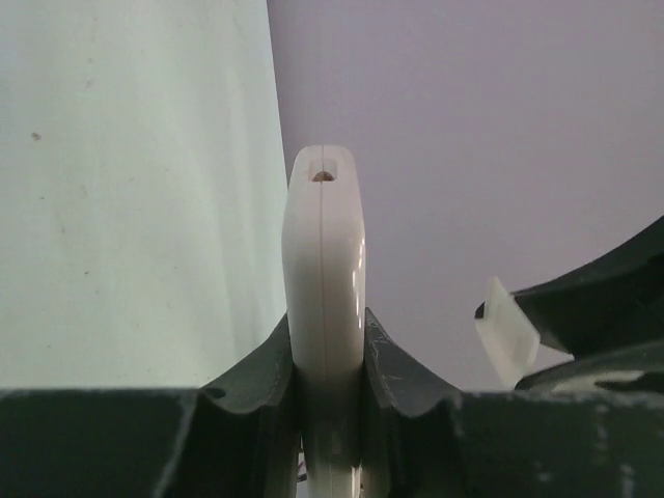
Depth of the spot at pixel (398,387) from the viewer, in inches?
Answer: Looks like 3.2 in.
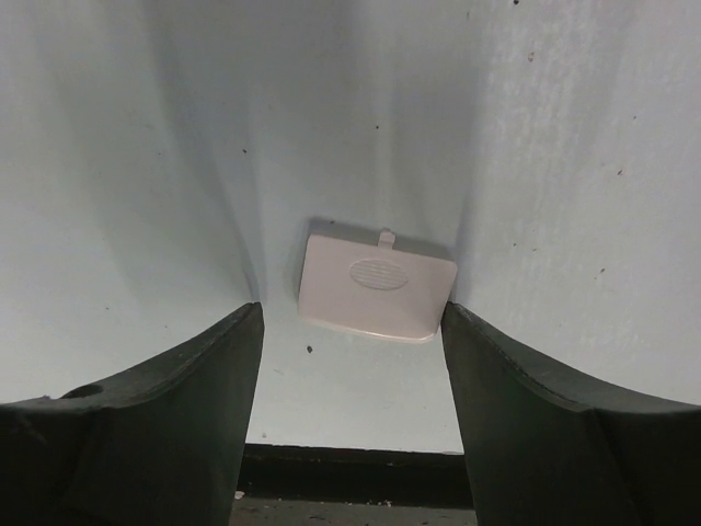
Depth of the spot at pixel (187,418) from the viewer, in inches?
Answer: Looks like 3.3 in.
